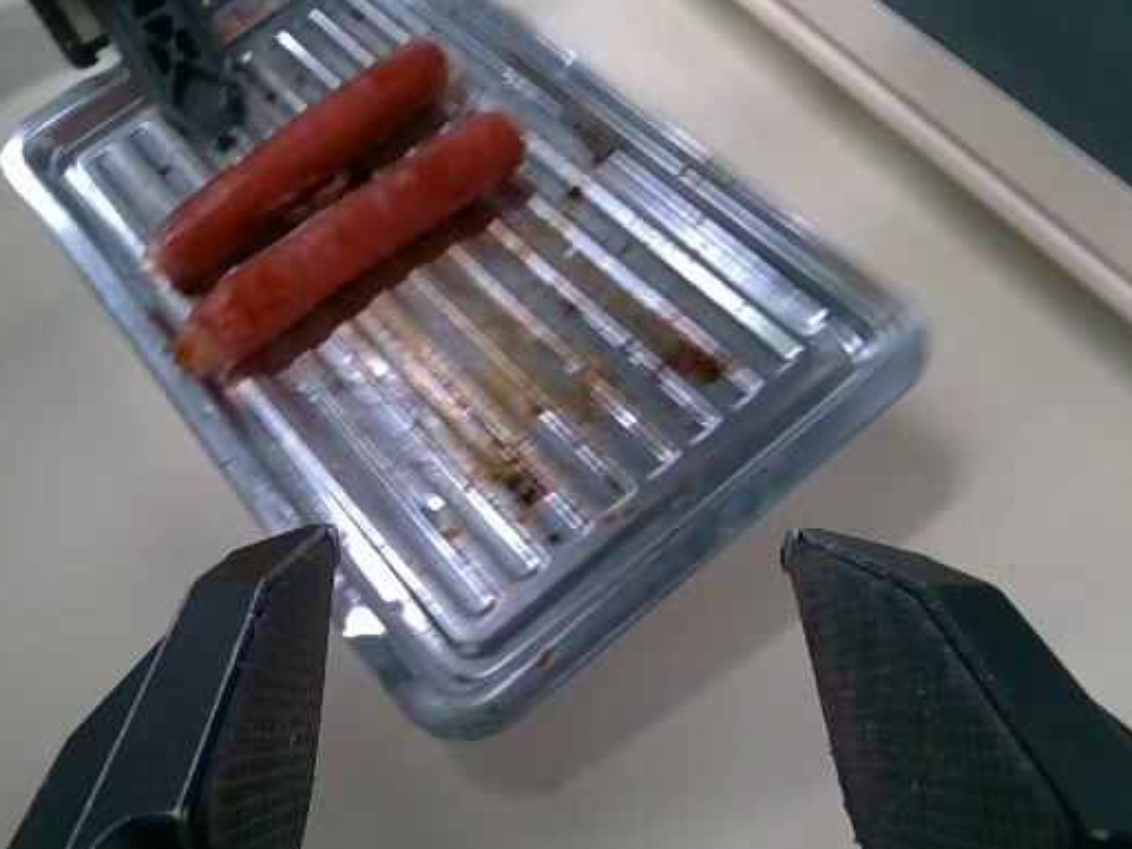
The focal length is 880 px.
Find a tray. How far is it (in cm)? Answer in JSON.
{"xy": [629, 359], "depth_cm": 23.4}
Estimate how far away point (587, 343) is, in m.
0.238
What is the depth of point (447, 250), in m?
0.259
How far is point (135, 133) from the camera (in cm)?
30.3
